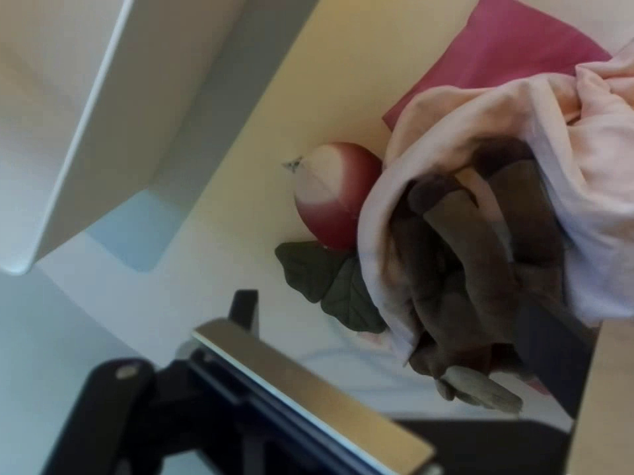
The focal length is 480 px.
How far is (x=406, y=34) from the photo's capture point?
0.34m

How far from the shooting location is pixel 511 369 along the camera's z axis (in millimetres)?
357

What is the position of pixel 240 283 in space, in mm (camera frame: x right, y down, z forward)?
(-81, 48, 507)

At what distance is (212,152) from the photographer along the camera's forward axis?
0.45 meters

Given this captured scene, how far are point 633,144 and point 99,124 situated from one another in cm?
30.0

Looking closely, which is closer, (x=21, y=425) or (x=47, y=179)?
(x=47, y=179)

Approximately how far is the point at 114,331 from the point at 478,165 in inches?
19.95

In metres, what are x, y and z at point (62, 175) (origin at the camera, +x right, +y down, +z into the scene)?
(-0.157, -0.038, 0.293)

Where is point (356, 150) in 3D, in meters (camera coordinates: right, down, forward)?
(0.029, -0.064, 0.357)

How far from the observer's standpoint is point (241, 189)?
1.487 feet

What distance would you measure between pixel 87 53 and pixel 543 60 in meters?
0.38

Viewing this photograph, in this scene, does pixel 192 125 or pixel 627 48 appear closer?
pixel 627 48

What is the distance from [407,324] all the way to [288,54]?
227mm

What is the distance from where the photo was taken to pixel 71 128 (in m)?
0.48

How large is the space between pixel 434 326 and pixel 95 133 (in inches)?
9.95

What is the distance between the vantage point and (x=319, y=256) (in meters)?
0.45

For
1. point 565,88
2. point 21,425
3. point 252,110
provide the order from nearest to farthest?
point 565,88
point 252,110
point 21,425

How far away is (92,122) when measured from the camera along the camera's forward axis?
27.6 centimetres

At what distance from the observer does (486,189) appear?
0.30m

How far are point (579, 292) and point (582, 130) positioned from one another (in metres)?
0.09

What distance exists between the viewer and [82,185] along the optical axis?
1.069 feet

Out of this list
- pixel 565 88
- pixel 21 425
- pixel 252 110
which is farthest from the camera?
pixel 21 425
